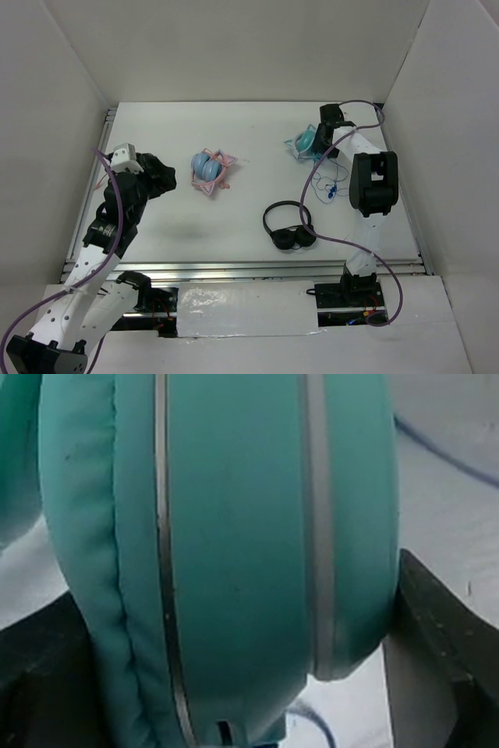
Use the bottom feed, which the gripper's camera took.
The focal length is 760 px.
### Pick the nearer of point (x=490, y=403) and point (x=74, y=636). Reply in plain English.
I'd say point (x=74, y=636).

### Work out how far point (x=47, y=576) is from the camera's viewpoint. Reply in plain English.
19.1 cm.

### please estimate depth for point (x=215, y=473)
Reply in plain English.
Approximately 10.1 cm.

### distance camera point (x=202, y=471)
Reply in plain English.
I'd say 10.1 cm.

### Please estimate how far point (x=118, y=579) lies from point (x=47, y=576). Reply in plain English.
It comes to 9.2 cm.

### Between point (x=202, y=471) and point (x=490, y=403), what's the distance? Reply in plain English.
Straight line: 9.4 cm.

